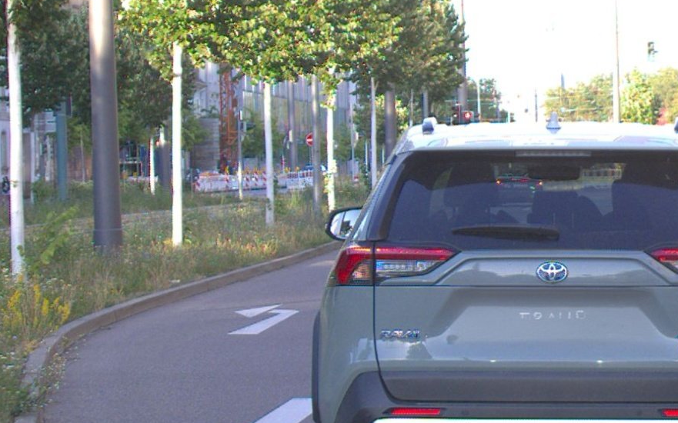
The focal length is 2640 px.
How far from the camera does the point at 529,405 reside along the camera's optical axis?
889 cm

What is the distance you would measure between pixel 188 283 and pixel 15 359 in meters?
13.4

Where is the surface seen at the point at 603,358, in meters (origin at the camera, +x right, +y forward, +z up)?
(0.89, 8.87, -0.49)

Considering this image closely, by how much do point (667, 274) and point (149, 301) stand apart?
1925 cm

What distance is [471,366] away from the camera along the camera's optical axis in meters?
8.90

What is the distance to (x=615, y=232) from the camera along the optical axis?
34.3 feet

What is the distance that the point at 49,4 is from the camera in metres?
27.4

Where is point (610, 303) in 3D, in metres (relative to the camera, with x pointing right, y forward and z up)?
(0.91, 8.82, -0.31)

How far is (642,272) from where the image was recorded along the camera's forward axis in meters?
8.88

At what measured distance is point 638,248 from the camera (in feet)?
32.1

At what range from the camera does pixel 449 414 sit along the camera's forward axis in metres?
8.98

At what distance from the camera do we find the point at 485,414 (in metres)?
8.90

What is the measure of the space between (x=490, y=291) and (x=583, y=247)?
0.75 m

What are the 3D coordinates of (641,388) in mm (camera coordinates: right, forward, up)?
(1021, 8874, -591)

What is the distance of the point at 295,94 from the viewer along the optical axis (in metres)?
47.4

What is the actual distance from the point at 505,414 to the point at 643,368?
0.49 metres

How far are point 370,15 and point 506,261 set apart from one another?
39.1 metres

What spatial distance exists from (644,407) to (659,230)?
94 centimetres
